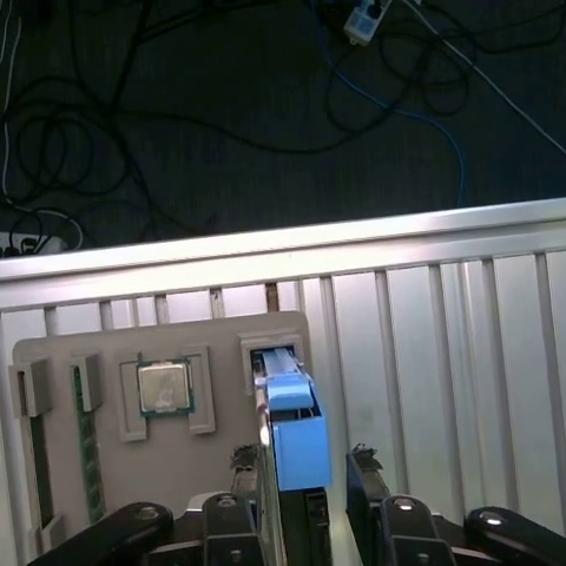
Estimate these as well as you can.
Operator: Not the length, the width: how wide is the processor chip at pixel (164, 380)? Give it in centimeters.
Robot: Approximately 3.4 centimeters.
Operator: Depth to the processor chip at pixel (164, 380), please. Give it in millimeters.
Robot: Approximately 313 millimeters.
